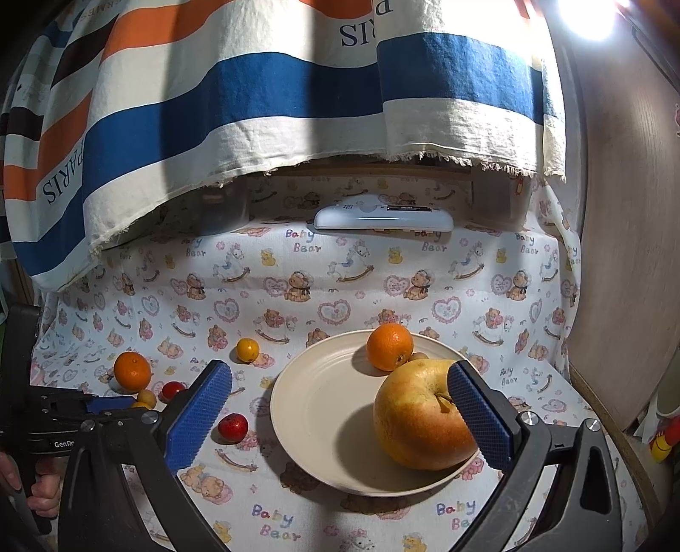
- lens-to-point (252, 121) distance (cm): 16.8
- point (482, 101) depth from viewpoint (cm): 14.4
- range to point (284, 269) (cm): 27.0
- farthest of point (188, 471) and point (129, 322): point (129, 322)
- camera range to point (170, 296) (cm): 29.4
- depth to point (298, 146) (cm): 21.4
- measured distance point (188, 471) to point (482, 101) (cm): 38.2
